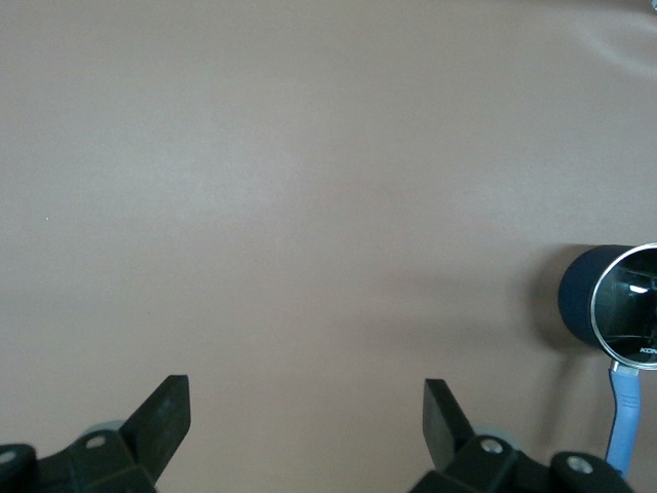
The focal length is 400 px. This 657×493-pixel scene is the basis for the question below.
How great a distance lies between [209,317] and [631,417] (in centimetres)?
60.7

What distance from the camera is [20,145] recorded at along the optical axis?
23.12 inches

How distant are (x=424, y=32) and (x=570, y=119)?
0.255 meters

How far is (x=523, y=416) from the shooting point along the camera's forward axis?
624mm

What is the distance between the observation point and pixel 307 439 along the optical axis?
0.623 m

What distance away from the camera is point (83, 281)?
0.603 m

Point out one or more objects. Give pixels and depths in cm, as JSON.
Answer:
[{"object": "pot", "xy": [614, 308], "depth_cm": 58.1}]

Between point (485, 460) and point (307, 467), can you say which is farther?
point (307, 467)

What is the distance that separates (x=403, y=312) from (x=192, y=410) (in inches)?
14.29

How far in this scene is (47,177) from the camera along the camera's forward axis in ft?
1.940

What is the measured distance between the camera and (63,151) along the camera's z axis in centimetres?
58.9

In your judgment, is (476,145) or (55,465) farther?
(476,145)

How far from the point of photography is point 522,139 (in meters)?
0.595

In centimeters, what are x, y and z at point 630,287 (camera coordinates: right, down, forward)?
(44.0, 5.3, 57.9)

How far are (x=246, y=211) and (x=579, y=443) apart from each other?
639mm

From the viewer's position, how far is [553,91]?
59.1 cm

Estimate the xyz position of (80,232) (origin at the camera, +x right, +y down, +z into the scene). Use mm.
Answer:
(-380, -28, 598)
